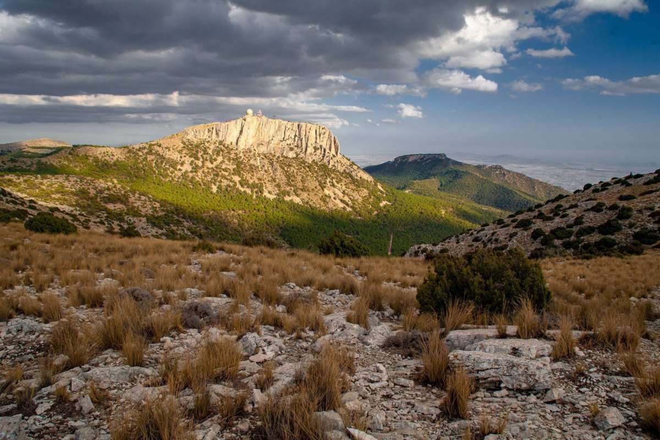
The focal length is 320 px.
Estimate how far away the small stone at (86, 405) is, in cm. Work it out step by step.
Edges: (82, 395), (89, 413)
Physical span ≈ 18.4 cm
Span in the image = sqrt((89 - 82)^2 + (413 - 395)^2) = 19 px
Depth = focal length * physical span / span in the image = 320 * 18.4 / 19 = 309.9 cm
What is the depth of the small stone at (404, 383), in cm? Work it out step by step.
Edges: (393, 380), (414, 385)
Physical span ≈ 24.6 cm
Span in the image = sqrt((414 - 393)^2 + (385 - 380)^2) = 22 px
Depth = focal length * physical span / span in the image = 320 * 24.6 / 22 = 357.8 cm
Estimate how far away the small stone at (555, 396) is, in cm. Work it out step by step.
Edges: (543, 397), (565, 394)
Physical span ≈ 22.1 cm
Span in the image = sqrt((565 - 543)^2 + (397 - 394)^2) = 22 px
Depth = focal length * physical span / span in the image = 320 * 22.1 / 22 = 321.5 cm
